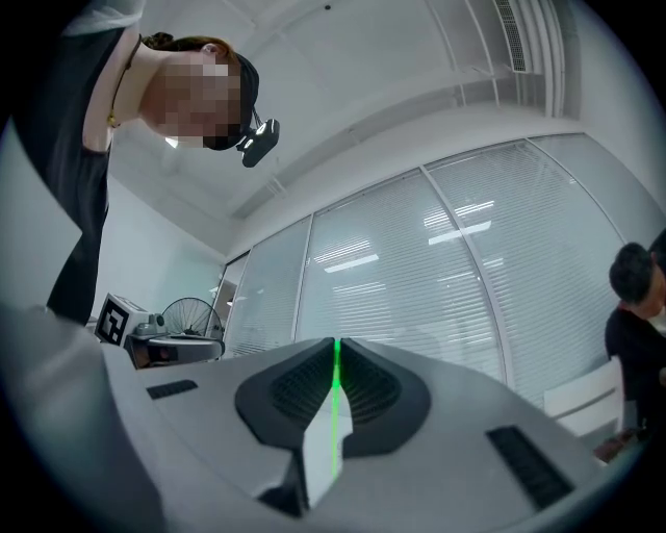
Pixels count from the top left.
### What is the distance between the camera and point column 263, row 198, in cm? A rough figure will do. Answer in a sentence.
Looking through the camera, point column 263, row 198 is about 257 centimetres away.

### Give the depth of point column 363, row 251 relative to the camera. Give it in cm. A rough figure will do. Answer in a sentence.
The z-distance from the camera to point column 363, row 251 is 100 centimetres.

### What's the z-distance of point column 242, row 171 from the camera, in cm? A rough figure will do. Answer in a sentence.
Relative to the camera, point column 242, row 171 sits at a depth of 206 centimetres.

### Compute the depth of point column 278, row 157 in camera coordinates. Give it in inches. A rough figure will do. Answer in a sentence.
The distance between the lens and point column 278, row 157 is 75 inches.

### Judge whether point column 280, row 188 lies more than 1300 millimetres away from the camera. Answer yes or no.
Yes.

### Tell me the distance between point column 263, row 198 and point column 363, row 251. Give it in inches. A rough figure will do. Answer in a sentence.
Measured in 3D, the distance from point column 263, row 198 to point column 363, row 251 is 95 inches.

